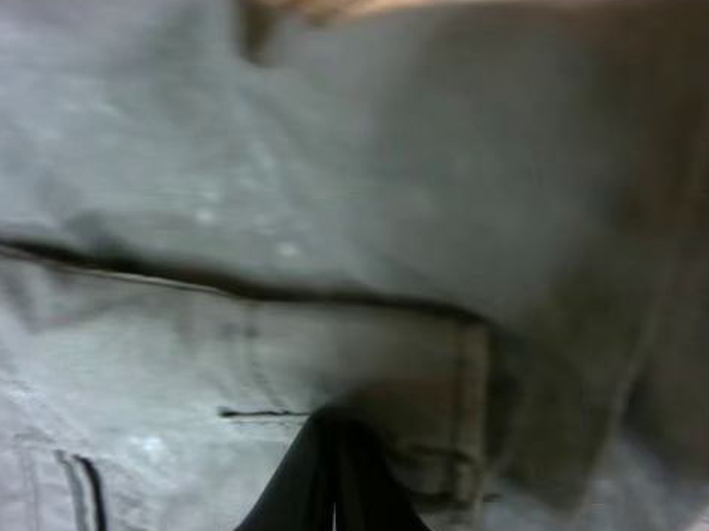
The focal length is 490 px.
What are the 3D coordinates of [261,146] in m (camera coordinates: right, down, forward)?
(-0.017, -0.022, 0.089)

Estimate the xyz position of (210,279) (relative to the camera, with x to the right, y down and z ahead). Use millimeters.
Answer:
(-31, 3, 103)

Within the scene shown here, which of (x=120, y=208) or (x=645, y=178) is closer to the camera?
(x=645, y=178)

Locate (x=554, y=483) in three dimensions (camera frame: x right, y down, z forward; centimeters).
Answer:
(3.6, 3.9, 8.9)

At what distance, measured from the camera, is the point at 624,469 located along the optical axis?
0.280ft

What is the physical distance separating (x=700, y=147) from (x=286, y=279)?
6.9cm

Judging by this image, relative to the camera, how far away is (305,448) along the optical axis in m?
0.08

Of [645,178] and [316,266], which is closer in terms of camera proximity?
[645,178]

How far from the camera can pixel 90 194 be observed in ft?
0.35

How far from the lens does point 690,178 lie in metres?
0.07

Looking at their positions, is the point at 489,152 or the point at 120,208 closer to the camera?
the point at 489,152

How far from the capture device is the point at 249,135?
0.09m

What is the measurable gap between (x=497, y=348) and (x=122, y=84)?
0.286ft

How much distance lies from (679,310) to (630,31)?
0.134 ft

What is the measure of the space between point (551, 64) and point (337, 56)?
0.03m

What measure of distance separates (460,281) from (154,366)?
0.237 ft

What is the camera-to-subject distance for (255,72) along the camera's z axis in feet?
0.28

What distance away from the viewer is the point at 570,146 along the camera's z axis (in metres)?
0.07

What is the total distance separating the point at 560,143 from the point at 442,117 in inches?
0.71

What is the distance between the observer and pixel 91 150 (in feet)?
0.34

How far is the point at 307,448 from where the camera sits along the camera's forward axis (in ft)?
0.25
